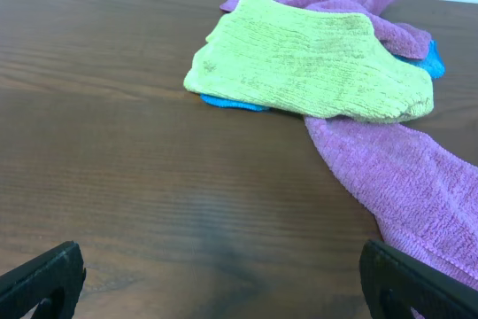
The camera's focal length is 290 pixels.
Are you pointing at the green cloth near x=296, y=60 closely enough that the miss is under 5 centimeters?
No.

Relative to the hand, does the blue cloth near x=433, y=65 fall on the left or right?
Right.

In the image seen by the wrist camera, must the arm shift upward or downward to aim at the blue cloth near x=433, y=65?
Up.

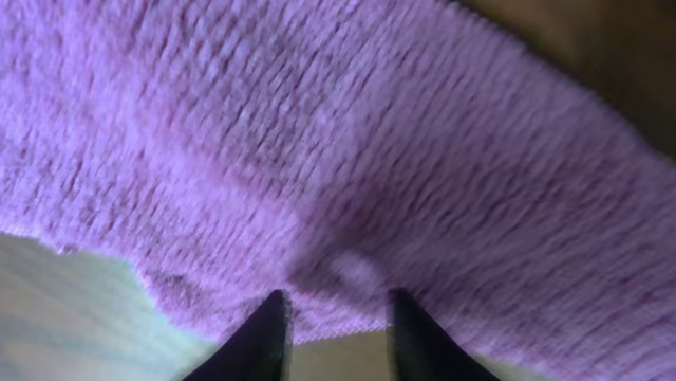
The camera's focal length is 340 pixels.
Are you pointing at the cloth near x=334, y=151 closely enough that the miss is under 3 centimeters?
No.

